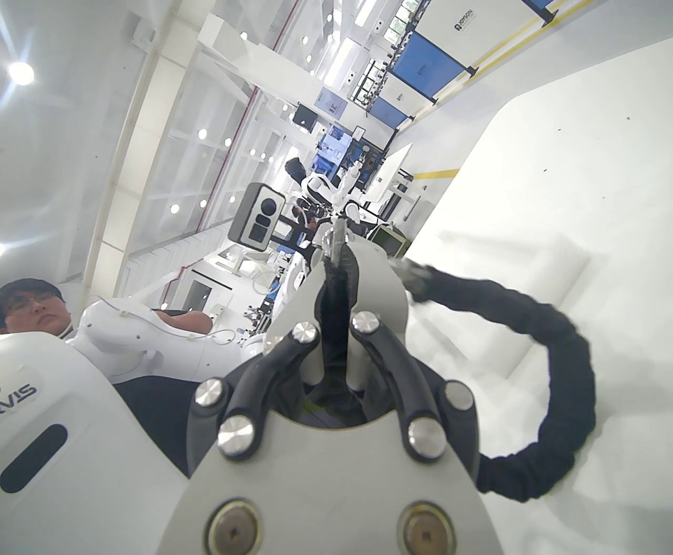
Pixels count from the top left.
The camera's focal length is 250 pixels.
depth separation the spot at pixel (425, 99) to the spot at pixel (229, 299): 1.12 metres
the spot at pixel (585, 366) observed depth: 0.16 metres
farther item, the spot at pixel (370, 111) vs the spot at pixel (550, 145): the spot at pixel (370, 111)
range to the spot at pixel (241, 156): 5.86 metres
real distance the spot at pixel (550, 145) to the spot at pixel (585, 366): 0.36 metres
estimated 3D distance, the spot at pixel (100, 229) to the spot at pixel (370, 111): 5.59 metres
